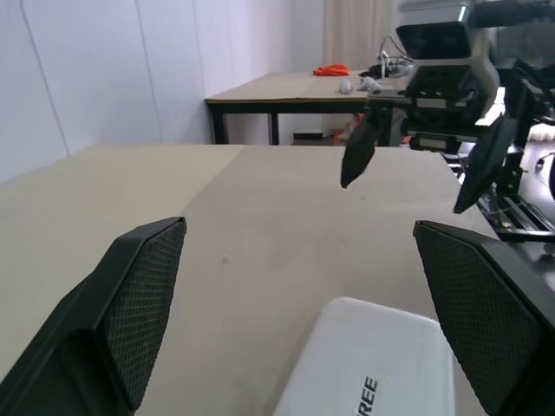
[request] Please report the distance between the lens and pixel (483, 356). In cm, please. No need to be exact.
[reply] 7
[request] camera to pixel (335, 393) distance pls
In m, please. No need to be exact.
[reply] 0.19
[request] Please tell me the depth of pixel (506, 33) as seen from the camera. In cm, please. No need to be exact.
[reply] 23
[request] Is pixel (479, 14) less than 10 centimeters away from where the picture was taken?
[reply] No.
